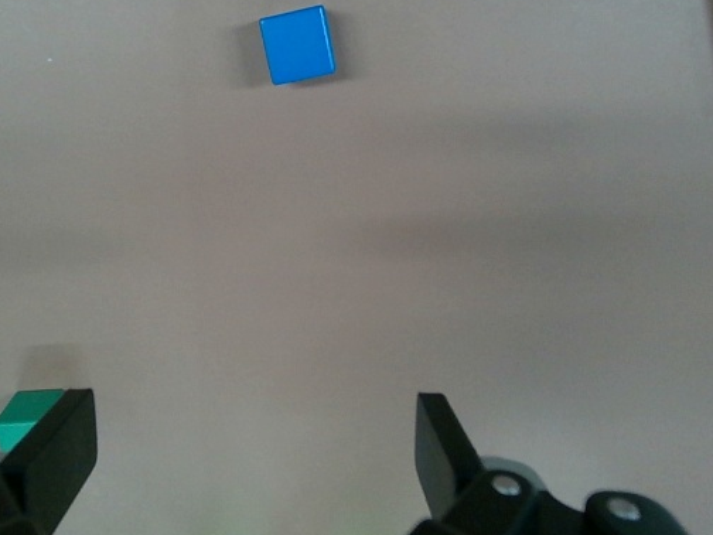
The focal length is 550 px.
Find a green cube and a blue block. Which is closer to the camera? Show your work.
Green cube: at (29, 406), depth ≈ 53.6 cm
Blue block: at (296, 36), depth ≈ 40.6 cm
Comparison: 40.6 < 53.6
Closer to the camera: blue block
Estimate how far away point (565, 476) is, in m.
0.60
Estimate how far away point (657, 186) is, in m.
0.50
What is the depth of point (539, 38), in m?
0.45
